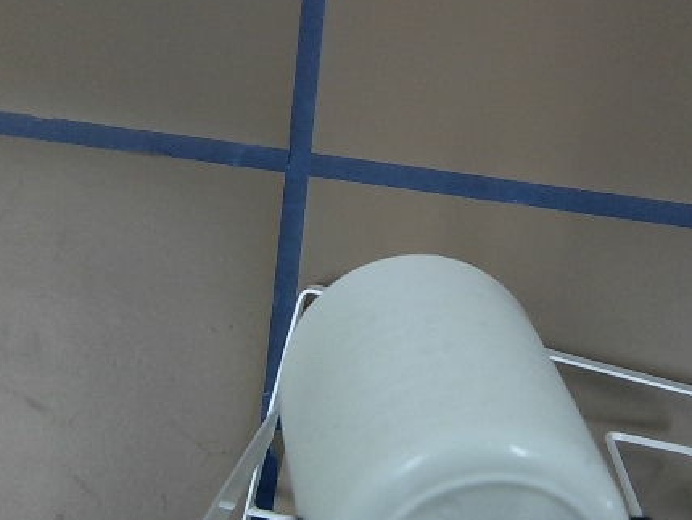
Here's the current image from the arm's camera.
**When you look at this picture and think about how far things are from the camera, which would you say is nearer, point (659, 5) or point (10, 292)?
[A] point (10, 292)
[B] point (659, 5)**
[B]

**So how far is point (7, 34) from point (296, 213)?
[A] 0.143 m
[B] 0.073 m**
[A]

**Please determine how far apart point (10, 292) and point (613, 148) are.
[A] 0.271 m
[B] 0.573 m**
[A]

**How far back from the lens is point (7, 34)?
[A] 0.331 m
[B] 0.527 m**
[A]

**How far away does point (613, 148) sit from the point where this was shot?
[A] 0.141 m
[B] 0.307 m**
[B]

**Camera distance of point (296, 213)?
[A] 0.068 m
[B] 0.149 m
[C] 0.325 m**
[C]

